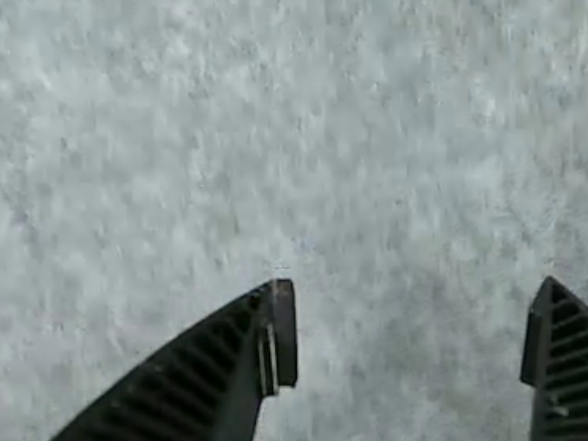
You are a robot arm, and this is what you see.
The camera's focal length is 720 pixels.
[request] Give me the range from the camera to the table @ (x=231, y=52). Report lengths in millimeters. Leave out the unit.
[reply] 170
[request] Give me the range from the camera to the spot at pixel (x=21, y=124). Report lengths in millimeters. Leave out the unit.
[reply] 179
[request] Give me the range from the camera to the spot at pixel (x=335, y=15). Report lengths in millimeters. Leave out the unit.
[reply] 166
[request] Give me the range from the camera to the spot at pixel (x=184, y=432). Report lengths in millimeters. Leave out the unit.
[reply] 96
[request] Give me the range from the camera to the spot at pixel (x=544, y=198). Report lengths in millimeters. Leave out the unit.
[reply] 174
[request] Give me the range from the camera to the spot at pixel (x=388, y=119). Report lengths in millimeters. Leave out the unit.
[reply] 172
